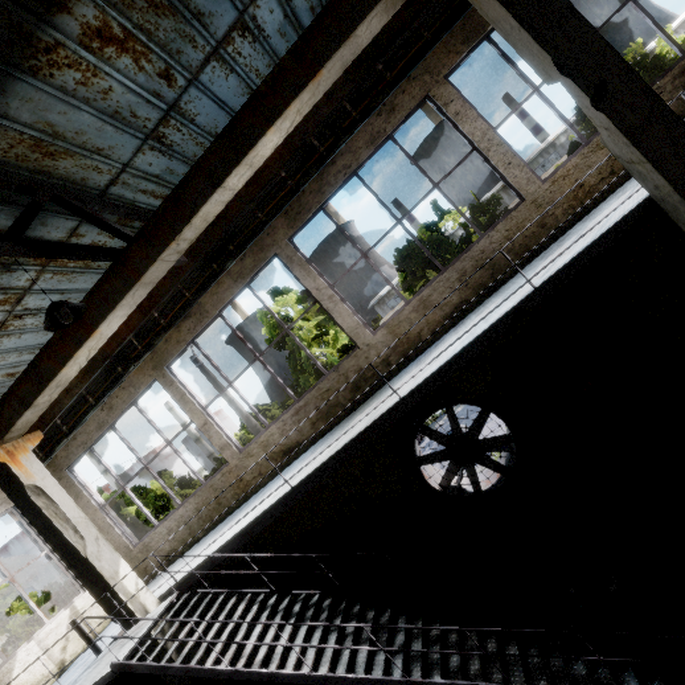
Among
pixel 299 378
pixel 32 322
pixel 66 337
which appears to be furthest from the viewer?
pixel 299 378

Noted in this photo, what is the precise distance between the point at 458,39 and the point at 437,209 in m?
16.0

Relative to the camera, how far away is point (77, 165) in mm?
5984

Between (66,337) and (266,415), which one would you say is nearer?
(66,337)

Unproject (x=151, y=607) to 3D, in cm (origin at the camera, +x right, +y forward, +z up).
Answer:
(-326, 716, -454)

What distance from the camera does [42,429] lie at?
34.7ft

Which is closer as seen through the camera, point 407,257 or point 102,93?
point 102,93

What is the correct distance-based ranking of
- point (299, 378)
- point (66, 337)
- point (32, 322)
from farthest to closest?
point (299, 378)
point (32, 322)
point (66, 337)

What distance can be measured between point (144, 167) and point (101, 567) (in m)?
6.69

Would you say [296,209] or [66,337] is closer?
[66,337]

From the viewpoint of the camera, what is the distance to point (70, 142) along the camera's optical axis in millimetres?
5608

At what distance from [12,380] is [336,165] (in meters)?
8.37

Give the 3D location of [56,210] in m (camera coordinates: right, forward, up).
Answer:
(-4.31, 6.36, 1.98)

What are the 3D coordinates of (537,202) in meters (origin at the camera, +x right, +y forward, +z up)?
(3.49, 7.62, 2.49)

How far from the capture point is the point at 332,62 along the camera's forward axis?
518 cm

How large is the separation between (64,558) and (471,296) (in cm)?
849

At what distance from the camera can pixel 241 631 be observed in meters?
5.54

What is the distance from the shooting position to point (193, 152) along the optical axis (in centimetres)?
753

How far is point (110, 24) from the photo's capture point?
4787 mm

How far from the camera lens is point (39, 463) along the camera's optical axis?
740 cm

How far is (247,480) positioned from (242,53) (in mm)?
8212

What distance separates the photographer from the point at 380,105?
310 inches

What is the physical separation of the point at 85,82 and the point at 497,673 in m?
8.16
